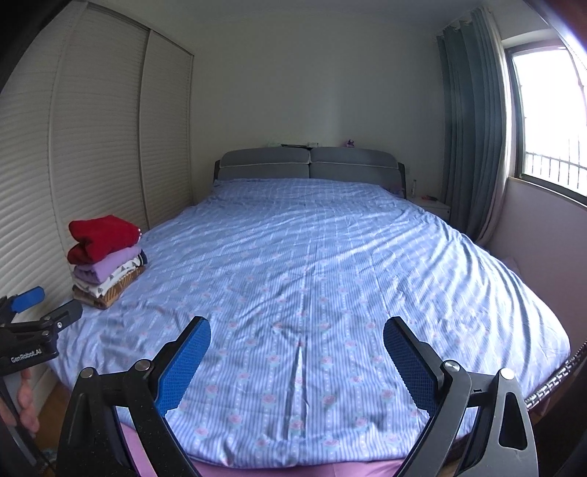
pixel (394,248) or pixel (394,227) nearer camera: Pixel (394,248).
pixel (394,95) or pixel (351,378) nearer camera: Pixel (351,378).
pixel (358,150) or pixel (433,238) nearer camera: Pixel (433,238).
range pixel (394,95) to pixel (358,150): 0.853 meters.
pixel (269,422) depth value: 0.280 meters.
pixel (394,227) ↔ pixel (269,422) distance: 1.067 meters.
